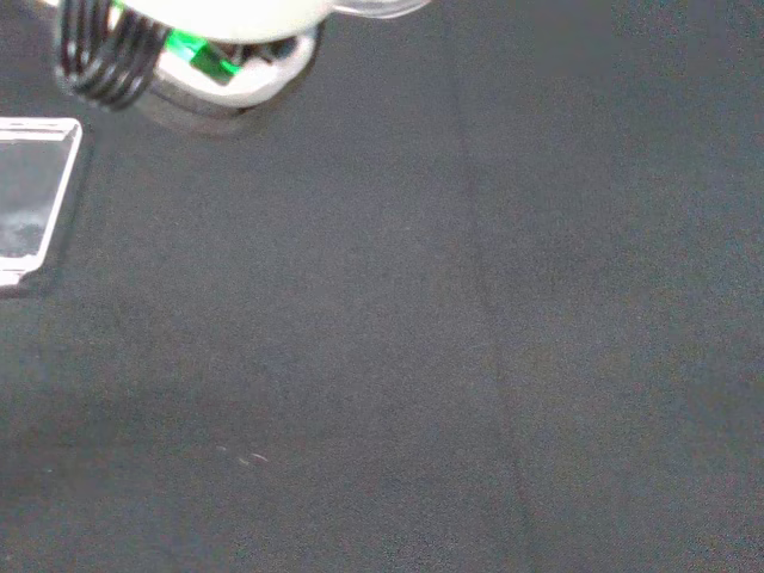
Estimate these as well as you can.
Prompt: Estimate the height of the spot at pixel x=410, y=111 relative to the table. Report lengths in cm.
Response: 0.0 cm

